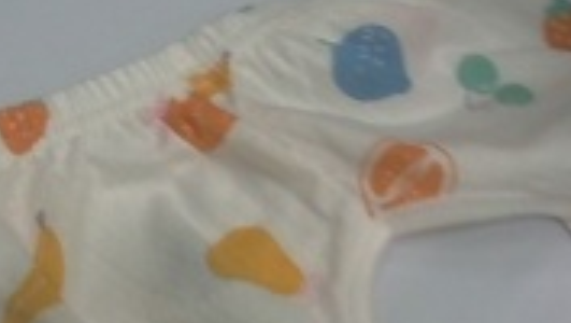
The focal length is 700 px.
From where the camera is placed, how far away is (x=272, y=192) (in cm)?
21.8

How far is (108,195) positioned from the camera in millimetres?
209

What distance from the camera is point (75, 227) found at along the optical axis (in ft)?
0.656

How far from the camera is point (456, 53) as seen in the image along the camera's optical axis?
0.272 meters

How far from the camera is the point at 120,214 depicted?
20.6 cm

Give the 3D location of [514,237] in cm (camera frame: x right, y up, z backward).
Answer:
(7.2, -2.4, -22.6)

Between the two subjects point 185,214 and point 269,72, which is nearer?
point 185,214

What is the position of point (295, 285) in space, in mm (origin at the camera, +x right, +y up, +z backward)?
(2, -36, -200)

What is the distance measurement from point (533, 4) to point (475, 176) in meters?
0.104

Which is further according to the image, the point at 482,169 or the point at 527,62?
the point at 527,62

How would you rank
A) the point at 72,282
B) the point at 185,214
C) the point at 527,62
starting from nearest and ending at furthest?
1. the point at 72,282
2. the point at 185,214
3. the point at 527,62

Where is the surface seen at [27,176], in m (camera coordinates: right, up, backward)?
(-0.079, -0.004, -0.208)

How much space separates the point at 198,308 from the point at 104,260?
3.0cm

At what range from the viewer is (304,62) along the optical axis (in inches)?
10.06

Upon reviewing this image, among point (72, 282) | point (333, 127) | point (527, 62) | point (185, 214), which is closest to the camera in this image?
point (72, 282)

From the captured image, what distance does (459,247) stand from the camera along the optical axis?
0.219 m

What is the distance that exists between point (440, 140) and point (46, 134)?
0.426ft

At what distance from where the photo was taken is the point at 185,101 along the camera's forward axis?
23.2 centimetres

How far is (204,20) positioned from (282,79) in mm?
39

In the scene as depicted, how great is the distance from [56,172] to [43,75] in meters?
0.041

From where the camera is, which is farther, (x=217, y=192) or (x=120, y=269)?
(x=217, y=192)

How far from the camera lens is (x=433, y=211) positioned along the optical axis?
0.219 metres
